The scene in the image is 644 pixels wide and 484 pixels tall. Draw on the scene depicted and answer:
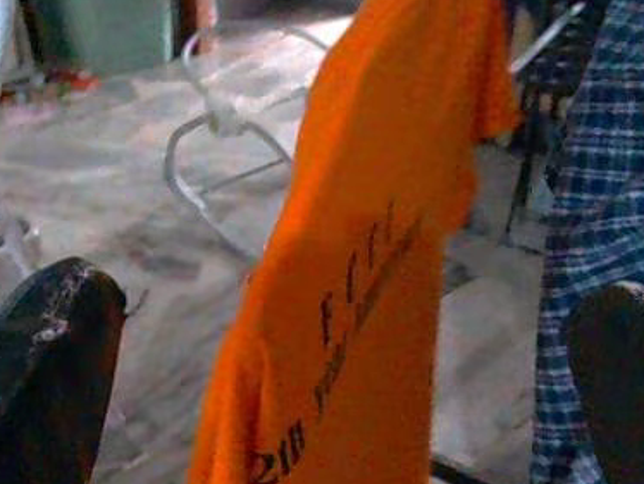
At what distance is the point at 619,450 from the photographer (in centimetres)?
8.9

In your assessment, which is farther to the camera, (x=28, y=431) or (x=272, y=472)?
(x=272, y=472)

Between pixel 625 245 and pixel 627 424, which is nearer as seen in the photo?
pixel 627 424

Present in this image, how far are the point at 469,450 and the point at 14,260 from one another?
28.28 inches

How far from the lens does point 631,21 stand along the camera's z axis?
1.340 ft

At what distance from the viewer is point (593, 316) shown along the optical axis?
99 mm

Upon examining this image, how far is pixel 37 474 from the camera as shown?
0.217 ft

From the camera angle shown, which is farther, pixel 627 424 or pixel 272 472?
pixel 272 472

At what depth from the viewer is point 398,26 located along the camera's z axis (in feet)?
1.083

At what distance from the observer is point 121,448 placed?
1.040m

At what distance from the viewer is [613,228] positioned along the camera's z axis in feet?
1.284

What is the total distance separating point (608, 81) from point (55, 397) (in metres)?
0.392

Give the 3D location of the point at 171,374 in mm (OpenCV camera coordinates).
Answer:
(-260, 229, 1178)

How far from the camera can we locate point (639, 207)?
0.381m

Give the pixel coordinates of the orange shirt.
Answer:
[345,336]

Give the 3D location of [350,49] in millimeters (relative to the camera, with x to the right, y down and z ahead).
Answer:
(13, -89, 332)
